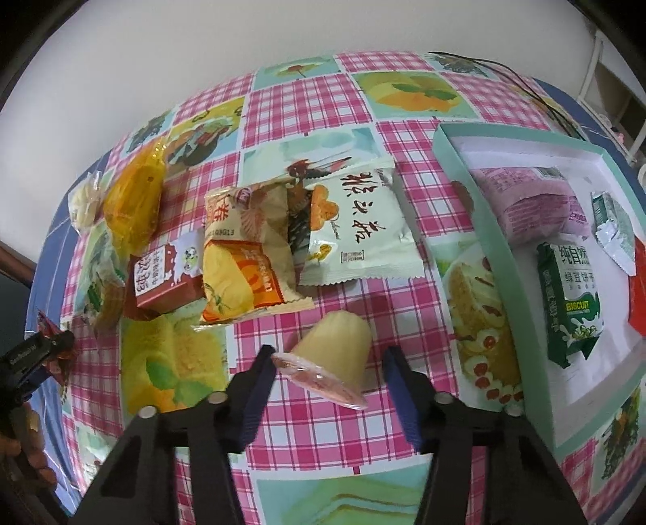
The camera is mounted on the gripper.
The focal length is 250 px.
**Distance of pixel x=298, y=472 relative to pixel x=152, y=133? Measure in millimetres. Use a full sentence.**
distance from pixel x=152, y=133 to pixel x=298, y=472 is roughly 434 mm

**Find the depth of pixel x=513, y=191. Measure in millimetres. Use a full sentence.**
Looking through the camera, pixel x=513, y=191 is about 108 mm away.

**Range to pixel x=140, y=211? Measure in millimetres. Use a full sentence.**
The image puts pixel x=140, y=211 at a depth of 152 mm.

